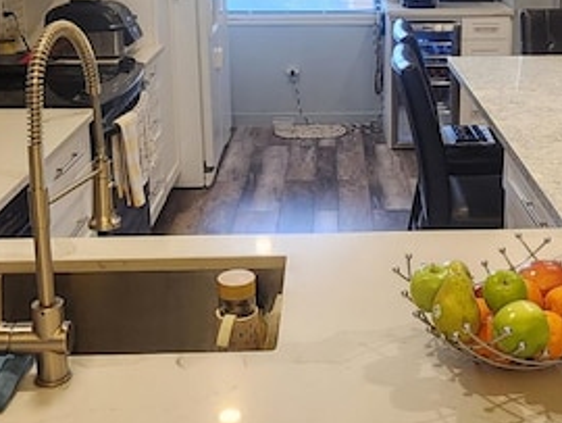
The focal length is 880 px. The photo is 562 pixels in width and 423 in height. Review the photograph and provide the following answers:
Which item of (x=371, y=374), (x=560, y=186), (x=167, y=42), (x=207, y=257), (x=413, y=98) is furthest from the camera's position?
(x=167, y=42)

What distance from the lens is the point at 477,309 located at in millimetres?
1203

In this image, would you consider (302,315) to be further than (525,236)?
No

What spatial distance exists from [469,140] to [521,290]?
203 centimetres

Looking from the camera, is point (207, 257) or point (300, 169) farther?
point (300, 169)

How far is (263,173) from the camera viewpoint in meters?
5.20

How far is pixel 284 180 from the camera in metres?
5.08

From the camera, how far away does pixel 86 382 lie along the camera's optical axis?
4.27ft

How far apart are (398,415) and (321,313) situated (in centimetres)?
32

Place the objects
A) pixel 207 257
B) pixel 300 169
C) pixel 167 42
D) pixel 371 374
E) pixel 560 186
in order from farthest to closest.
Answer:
pixel 300 169
pixel 167 42
pixel 560 186
pixel 207 257
pixel 371 374

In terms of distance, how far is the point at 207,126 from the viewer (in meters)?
4.91

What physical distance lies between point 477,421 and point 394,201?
140 inches

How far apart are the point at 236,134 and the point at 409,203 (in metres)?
1.78

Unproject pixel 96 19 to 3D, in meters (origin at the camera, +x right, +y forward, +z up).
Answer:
(-0.77, 3.73, 0.81)

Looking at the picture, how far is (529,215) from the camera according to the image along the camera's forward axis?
2306 millimetres

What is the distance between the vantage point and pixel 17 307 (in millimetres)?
1783

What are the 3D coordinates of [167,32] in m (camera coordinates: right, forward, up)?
(-0.57, 4.42, 0.90)

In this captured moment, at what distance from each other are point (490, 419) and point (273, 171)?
13.5 feet

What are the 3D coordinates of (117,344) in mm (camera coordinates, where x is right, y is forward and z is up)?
(-313, 1800, -254)

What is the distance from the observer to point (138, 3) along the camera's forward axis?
4.11 m

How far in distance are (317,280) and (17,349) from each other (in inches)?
20.7

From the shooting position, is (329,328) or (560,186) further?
(560,186)

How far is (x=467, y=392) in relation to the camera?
1.21 m
